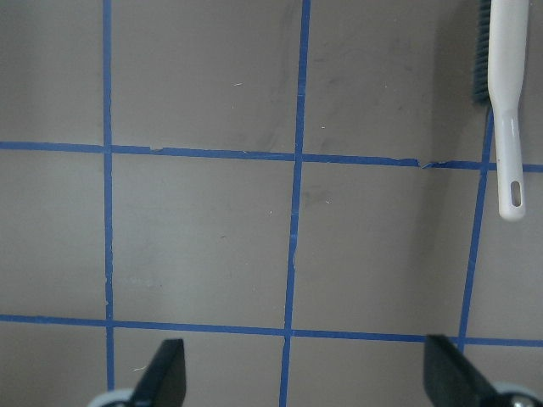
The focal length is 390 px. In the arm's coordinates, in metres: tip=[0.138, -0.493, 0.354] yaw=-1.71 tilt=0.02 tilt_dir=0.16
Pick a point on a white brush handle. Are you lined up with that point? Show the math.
White brush handle: pixel (507, 13)
Where the gripper would land: (286, 225)
Offset right in the picture ≈ 0.241 m
Offset up in the picture ≈ 0.235 m
Picture right, in the arm's axes = (cos(yaw), sin(yaw)) = (cos(-1.71), sin(-1.71)) = (-0.139, -0.990)
Picture up, in the arm's axes = (-sin(yaw), cos(yaw)) = (0.990, -0.139)
Move = offset right · picture right + offset up · picture up = 0.241 · (-0.139, -0.990) + 0.235 · (0.990, -0.139) = (0.199, -0.271) m
New position = tip + move = (0.138, -0.493) + (0.199, -0.271) = (0.337, -0.764) m
Length of the move = √(0.199² + (-0.271)²) = 0.336 m
Lined up (within 0.02 m)? 0.336 ≥ 0.02, so no
